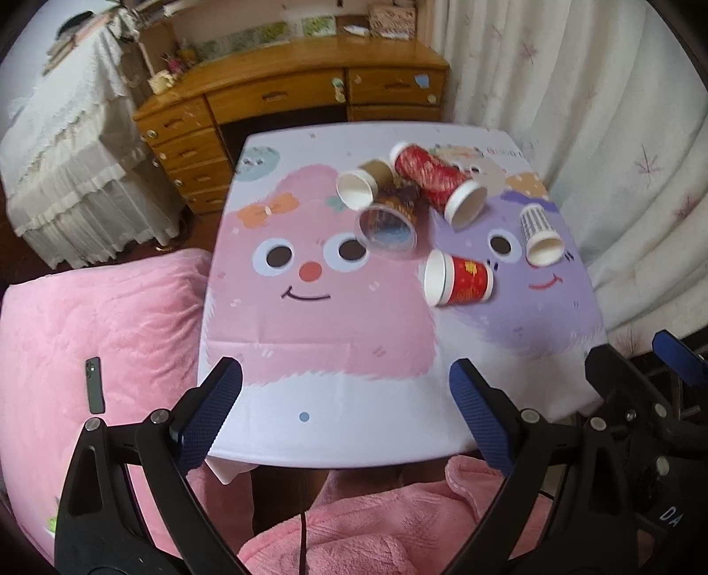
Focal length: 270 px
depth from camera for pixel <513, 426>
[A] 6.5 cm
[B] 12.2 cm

A

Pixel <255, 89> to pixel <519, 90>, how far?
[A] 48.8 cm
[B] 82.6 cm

B

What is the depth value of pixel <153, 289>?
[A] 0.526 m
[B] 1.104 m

A

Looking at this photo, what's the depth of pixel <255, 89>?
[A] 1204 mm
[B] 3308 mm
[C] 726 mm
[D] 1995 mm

C

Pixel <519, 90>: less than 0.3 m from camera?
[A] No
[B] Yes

A

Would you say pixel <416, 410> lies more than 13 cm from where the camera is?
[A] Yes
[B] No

A

